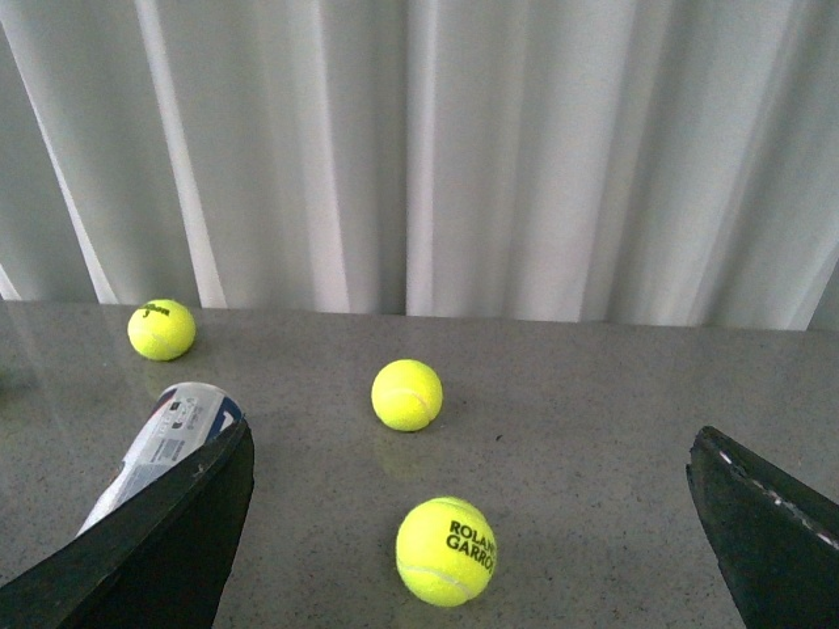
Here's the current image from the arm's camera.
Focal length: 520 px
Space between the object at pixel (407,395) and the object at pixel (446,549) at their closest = 5 inches
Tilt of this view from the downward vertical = 60 degrees
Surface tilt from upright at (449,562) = 38 degrees
